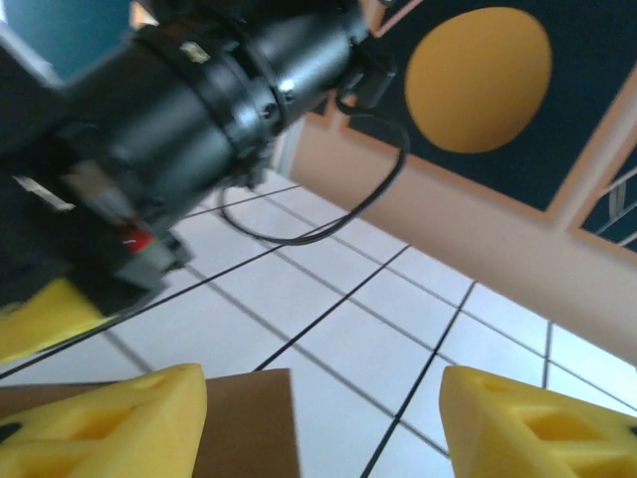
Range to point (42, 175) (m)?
It's about 0.100 m away.

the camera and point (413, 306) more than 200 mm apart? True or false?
True.

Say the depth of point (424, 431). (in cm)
About 28.7 cm from the camera.

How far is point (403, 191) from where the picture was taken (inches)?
It's about 23.3 in away.

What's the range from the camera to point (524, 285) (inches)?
I'd estimate 20.8 in.

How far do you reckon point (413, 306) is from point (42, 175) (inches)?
Around 15.0 in.

